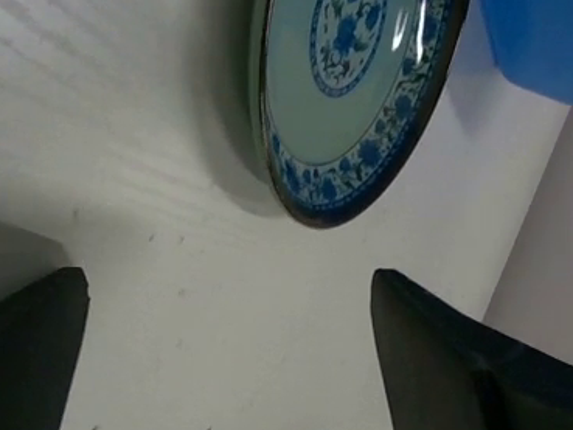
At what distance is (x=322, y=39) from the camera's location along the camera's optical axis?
0.203 metres

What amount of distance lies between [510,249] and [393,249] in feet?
1.361

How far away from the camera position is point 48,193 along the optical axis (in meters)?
0.135

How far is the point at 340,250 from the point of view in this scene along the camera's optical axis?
0.289m

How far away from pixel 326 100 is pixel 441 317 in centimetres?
12.7

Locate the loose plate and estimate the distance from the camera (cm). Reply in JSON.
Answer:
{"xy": [357, 19], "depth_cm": 22.0}

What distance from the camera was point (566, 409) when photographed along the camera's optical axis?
6.5 centimetres

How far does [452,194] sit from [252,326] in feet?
0.754

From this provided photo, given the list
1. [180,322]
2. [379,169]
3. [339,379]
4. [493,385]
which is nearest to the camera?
[493,385]

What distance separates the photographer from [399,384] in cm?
12.7

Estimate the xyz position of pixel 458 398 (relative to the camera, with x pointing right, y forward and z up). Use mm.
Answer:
(26, 92, -27)

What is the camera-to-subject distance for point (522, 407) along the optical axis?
7.1 centimetres

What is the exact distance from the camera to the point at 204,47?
16.2cm

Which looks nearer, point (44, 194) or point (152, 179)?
point (44, 194)

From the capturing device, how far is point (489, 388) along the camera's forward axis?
0.081m

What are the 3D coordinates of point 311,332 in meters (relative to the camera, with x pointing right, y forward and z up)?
(0.012, 0.294, -0.057)

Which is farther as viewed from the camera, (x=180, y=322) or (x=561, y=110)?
(x=561, y=110)

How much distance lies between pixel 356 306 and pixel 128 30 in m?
0.231
